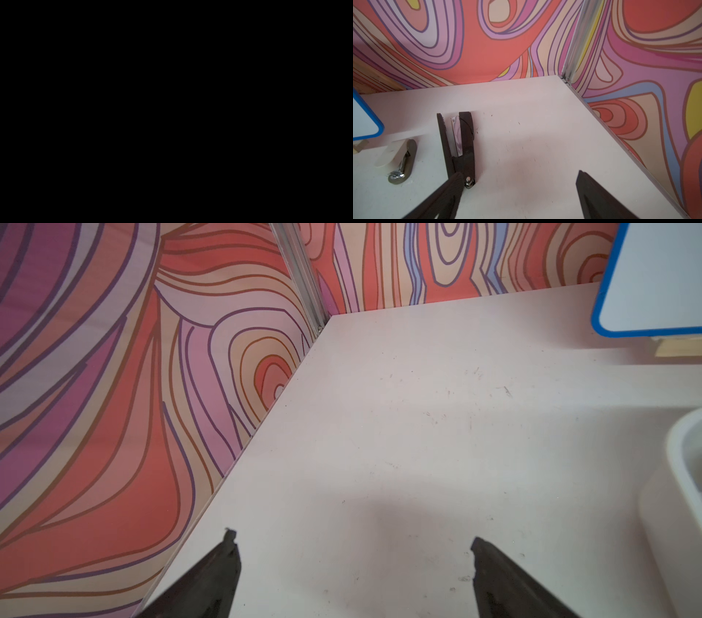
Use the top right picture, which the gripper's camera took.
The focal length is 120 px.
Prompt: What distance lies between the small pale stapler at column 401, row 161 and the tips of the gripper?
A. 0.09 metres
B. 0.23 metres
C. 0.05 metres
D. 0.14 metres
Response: B.

